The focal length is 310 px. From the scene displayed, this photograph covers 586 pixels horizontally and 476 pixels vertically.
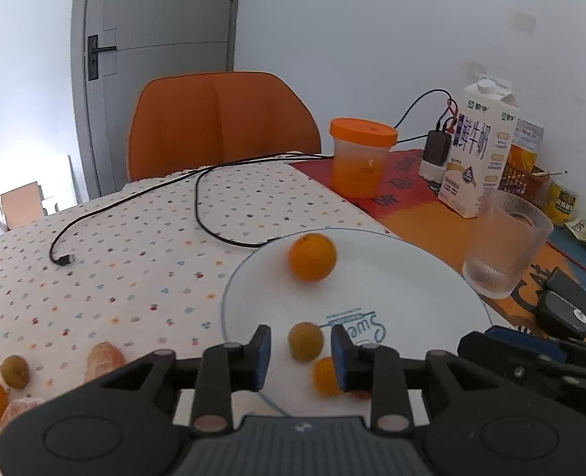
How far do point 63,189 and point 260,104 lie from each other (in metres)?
1.244

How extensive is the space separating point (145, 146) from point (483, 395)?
0.665 meters

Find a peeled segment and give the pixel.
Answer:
(17,410)

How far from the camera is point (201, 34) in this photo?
136.5cm

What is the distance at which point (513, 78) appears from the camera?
1.802ft

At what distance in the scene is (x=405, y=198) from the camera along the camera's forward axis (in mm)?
489

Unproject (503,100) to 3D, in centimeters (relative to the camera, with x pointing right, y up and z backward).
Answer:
(30.4, 20.8, -34.6)

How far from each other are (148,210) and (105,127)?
1305mm

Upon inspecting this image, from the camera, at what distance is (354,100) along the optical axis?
1001mm

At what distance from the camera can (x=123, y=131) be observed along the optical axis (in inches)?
54.51

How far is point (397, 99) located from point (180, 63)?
3.838 feet

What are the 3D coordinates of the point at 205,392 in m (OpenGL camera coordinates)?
(-0.022, -0.039, -0.070)

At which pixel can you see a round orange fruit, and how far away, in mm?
(312,257), 255 mm

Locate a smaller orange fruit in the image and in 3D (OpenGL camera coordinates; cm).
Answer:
[325,376], at (2.0, -8.6, -18.0)

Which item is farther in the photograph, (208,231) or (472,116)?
(472,116)

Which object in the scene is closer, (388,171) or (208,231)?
(208,231)

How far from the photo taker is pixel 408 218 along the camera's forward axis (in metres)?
0.430

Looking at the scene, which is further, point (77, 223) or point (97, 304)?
point (77, 223)

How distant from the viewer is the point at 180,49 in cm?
134.8

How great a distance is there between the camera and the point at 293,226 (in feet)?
1.241
